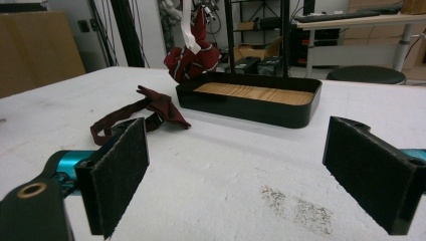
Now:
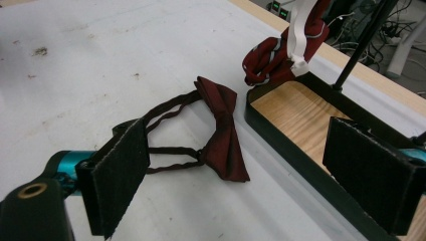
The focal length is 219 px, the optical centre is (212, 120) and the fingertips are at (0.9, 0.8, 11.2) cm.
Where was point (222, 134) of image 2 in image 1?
[162, 102]
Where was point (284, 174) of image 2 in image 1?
[215, 119]
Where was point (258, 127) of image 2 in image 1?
[191, 101]
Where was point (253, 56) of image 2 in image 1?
[169, 58]
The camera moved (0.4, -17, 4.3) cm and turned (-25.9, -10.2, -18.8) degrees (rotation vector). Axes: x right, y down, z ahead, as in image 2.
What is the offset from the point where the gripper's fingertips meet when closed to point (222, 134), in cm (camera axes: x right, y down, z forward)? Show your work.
In image 1: (162, 102)
Lens distortion: small
Without the rotation = (162, 102) rotated by (25.9, 10.2, 18.8) degrees = (224, -18)
Parallax in y = -18 - 134 = -152 px
Pixels from centre = -18 - 120 = -138 px
Depth = (focal length × move down - pixels from centre × move ahead) / parallax = (219 × (-17) - (-138) × 4.3) / (-152) = (-3723 - (-593.4)) / (-152) = -3129.6 / (-152) = 20.6 cm
Right of the camera = (x - centre x) × depth / focal length = (222 - 212) × 20.6 / 219 = 0.9 cm
Down from the camera = (y - centre y) × depth / focal length = (134 - 120) × 20.6 / 219 = 1.3 cm
From the fingertips = (right, down, depth) - fingertips = (0.9, 1.3, 20.6) - (0.9, 0.8, 11.2) = (0.0, 0.5, 9.4) cm
If I closed now, would that point be between the fingertips? no
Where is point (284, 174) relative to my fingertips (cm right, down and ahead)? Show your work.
In image 1: (215, 119)
Lens distortion: small
Without the rotation = (215, 119) rotated by (25.9, 10.2, 18.8) degrees = (275, 21)
Parallax in y = 21 - 174 = -153 px
Pixels from centre = 21 - 120 = -99 px
Depth = (focal length × move down - pixels from centre × move ahead) / parallax = (219 × (-17) - (-99) × 4.3) / (-153) = (-3723 - (-425.7)) / (-153) = -3297.3 / (-153) = 21.6 cm
Right of the camera = (x - centre x) × depth / focal length = (284 - 212) × 21.6 / 219 = 7.1 cm
Down from the camera = (y - centre y) × depth / focal length = (174 - 120) × 21.6 / 219 = 5.3 cm
From the fingertips = (right, down, depth) - fingertips = (7.1, 5.3, 21.6) - (0.9, 0.8, 11.2) = (6.2, 4.5, 10.4) cm
If I closed now, would that point be between the fingertips? no
